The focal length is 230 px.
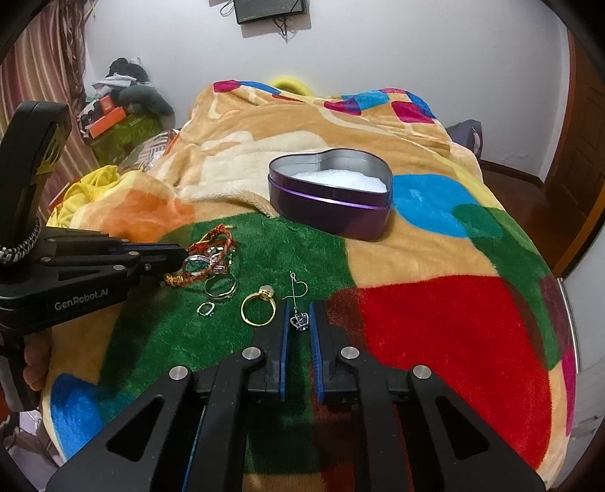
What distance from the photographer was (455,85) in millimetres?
882

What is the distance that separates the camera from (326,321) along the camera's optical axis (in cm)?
10.0

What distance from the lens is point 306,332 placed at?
0.368ft

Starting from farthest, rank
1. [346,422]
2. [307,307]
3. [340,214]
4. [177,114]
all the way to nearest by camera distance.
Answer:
[177,114], [340,214], [307,307], [346,422]

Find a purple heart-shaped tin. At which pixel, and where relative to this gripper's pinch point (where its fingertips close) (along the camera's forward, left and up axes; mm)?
(328, 193), offset (15, -20, 72)

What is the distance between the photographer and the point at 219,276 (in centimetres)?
14.4

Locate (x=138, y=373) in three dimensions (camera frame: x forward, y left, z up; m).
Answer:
(0.091, 0.083, -0.066)

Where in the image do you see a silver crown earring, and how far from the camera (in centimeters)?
(299, 320), 11.5 centimeters

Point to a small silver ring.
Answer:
[205,309]

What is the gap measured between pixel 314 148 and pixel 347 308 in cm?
22.9

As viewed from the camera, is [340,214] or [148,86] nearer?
[340,214]

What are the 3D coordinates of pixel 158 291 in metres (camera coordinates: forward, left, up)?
(0.135, 0.091, -0.027)

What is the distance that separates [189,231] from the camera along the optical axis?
18.2 cm

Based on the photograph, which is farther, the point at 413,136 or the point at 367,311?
the point at 413,136

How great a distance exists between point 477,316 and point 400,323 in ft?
0.160

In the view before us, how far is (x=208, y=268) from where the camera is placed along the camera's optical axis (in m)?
0.147

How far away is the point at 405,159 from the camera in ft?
0.755

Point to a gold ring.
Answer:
[259,309]

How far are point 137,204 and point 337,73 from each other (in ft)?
4.504

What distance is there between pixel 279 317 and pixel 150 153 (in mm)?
1144

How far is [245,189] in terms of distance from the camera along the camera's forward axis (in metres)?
0.223
